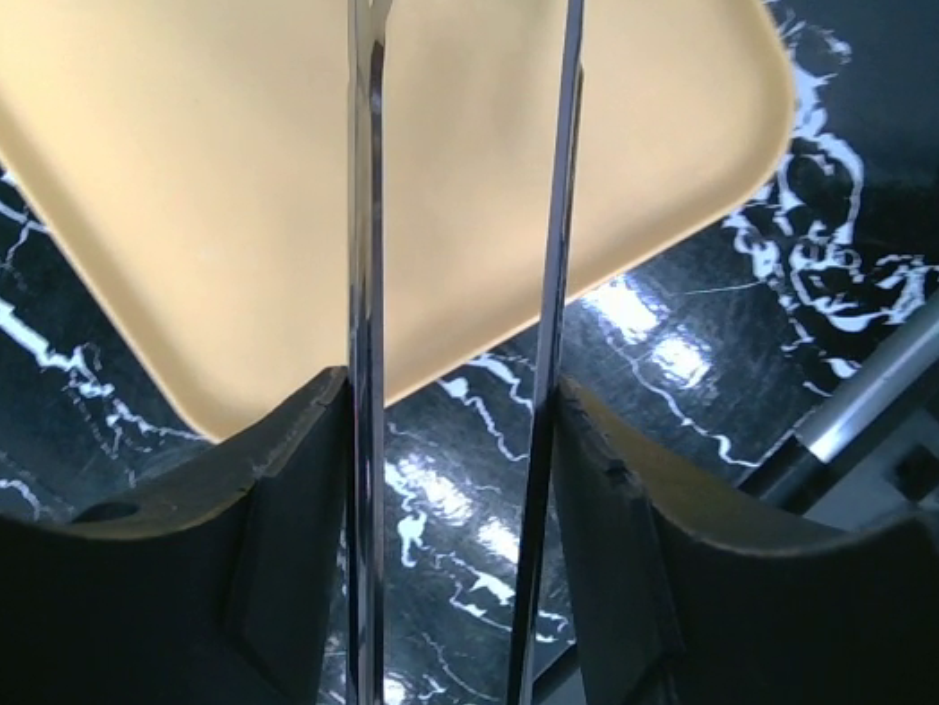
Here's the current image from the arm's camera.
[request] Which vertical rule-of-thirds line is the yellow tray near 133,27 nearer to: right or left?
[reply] left
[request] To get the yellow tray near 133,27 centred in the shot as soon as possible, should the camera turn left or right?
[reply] left
